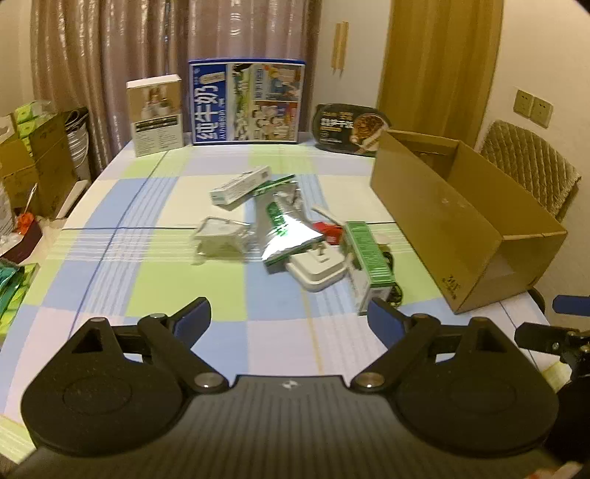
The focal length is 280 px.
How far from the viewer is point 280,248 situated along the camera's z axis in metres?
0.349

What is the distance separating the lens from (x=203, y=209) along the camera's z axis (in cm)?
45.0

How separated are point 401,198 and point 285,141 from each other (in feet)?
1.234

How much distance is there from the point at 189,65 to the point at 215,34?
97.3cm

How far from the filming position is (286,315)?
0.991 ft

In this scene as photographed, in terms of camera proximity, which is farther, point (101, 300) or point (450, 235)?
point (450, 235)

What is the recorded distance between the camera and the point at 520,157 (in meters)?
0.649

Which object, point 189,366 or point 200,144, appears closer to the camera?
point 189,366

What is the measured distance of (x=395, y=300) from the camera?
0.317m

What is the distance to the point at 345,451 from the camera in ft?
0.127

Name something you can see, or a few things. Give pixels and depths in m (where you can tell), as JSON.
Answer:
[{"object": "checked table", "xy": [148, 280], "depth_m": 0.320}, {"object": "clear packet", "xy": [219, 236]}, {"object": "green box", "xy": [369, 258], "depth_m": 0.304}, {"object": "white carton", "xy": [240, 184], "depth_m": 0.458}, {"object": "foil pack", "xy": [284, 228], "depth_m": 0.366}, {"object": "white charger", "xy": [317, 267], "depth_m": 0.329}]

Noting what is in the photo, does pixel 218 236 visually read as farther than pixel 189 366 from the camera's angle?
Yes

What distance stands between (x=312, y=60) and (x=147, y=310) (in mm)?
1518

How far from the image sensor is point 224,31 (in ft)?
3.843

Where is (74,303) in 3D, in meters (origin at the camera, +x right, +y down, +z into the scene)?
(-0.280, 0.089, 0.270)

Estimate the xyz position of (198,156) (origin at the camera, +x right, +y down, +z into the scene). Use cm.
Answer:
(-21.5, -18.5, 61.1)

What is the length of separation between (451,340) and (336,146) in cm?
65.5

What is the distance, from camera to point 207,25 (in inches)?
44.01
